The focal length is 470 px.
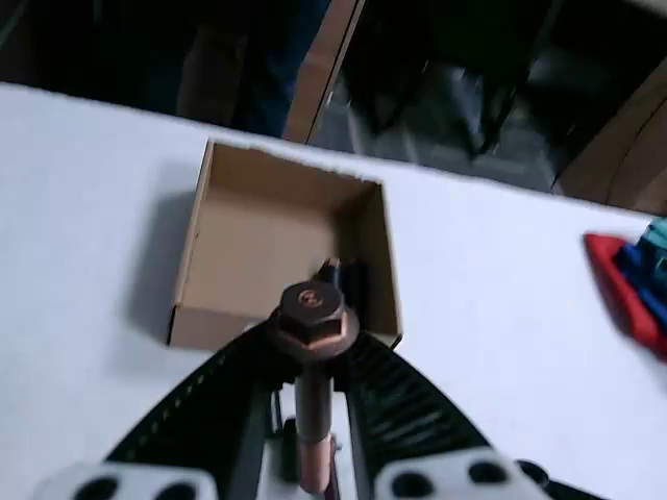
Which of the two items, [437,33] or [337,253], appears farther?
[437,33]

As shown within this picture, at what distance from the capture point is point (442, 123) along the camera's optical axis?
82.21 inches

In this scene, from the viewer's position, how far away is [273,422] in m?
0.293

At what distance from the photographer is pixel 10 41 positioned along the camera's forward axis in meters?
1.176

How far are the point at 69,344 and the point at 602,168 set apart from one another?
6.956 ft

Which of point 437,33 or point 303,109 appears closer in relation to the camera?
point 303,109

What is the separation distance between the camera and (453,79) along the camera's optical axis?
2.346 metres

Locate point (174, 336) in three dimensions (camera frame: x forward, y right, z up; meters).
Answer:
(0.307, -0.103, -0.057)

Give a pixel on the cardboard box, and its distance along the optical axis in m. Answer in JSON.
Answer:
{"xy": [210, 324], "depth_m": 0.297}

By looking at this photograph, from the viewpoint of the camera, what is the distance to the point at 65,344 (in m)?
0.297

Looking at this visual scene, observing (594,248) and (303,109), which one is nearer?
(594,248)

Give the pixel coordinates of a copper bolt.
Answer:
(311, 318)

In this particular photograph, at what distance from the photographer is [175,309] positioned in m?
0.286

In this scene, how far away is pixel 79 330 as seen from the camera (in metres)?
0.305

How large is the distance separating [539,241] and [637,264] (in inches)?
4.32

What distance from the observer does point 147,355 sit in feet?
1.015

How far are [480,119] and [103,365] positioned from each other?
2212mm

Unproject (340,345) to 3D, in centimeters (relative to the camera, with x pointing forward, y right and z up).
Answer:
(12.0, 0.2, -2.4)

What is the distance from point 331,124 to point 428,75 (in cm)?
76.5
